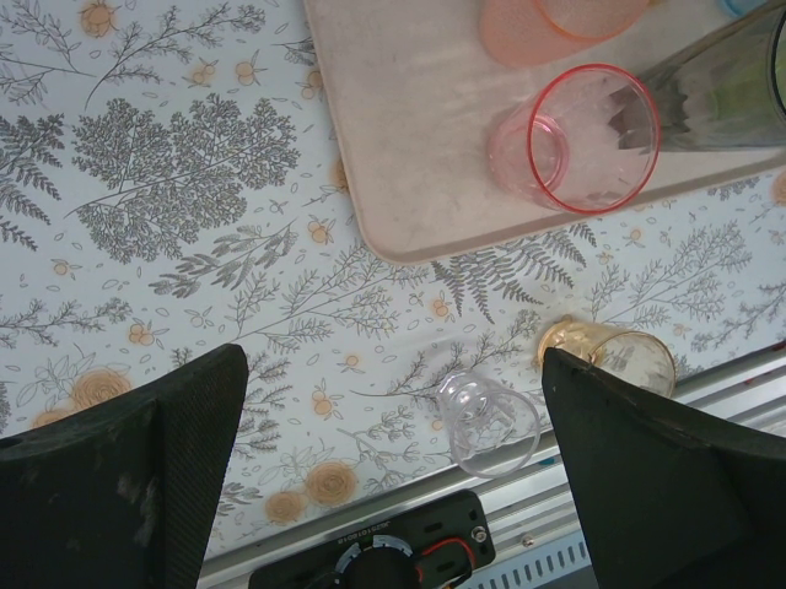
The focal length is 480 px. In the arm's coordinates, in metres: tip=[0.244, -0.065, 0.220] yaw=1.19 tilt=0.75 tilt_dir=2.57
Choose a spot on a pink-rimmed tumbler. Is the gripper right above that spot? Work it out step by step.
Pink-rimmed tumbler: pixel (525, 33)
Spot straight below the gripper: (347, 281)
Gap right in the picture ~ 0.099 m
Gap up in the picture ~ 0.151 m
Picture right, in the arm's axes = (cos(yaw), sin(yaw)) = (cos(1.19), sin(1.19)) = (0.372, 0.928)
Picture up, in the arm's axes = (-sin(yaw), cos(yaw)) = (-0.928, 0.372)
Move = gap right * picture right + gap up * picture up = 0.099 * (0.372, 0.928) + 0.151 * (-0.928, 0.372) = (-0.103, 0.148) m
Goal = tip + move = (0.244, -0.065) + (-0.103, 0.148) = (0.141, 0.083) m
Distance to move = sqrt((-0.103)**2 + 0.148**2) = 0.180 m
Lined up (within 0.02 m)? 0.180 >= 0.02, so no
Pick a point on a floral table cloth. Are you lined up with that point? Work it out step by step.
Floral table cloth: pixel (178, 220)
Spot straight below the gripper: (347, 281)
Gap right in the picture ~ -0.116 m
Gap up in the picture ~ 0.045 m
Picture right, in the arm's axes = (cos(yaw), sin(yaw)) = (cos(1.19), sin(1.19)) = (0.372, 0.928)
Picture up, in the arm's axes = (-sin(yaw), cos(yaw)) = (-0.928, 0.372)
Move = gap right * picture right + gap up * picture up = -0.116 * (0.372, 0.928) + 0.045 * (-0.928, 0.372) = (-0.085, -0.091) m
Goal = tip + move = (0.244, -0.065) + (-0.085, -0.091) = (0.159, -0.156) m
Distance to move = sqrt((-0.085)**2 + (-0.091)**2) = 0.125 m
Lined up (within 0.02 m)? 0.125 >= 0.02, so no
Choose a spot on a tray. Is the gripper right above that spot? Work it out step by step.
Tray: pixel (419, 97)
Spot straight below the gripper: (347, 281)
Gap right in the picture ~ 0.052 m
Gap up in the picture ~ 0.131 m
Picture right, in the arm's axes = (cos(yaw), sin(yaw)) = (cos(1.19), sin(1.19)) = (0.372, 0.928)
Picture up, in the arm's axes = (-sin(yaw), cos(yaw)) = (-0.928, 0.372)
Move = gap right * picture right + gap up * picture up = 0.052 * (0.372, 0.928) + 0.131 * (-0.928, 0.372) = (-0.102, 0.097) m
Goal = tip + move = (0.244, -0.065) + (-0.102, 0.097) = (0.142, 0.032) m
Distance to move = sqrt((-0.102)**2 + 0.097**2) = 0.141 m
Lined up (within 0.02 m)? 0.141 >= 0.02, so no
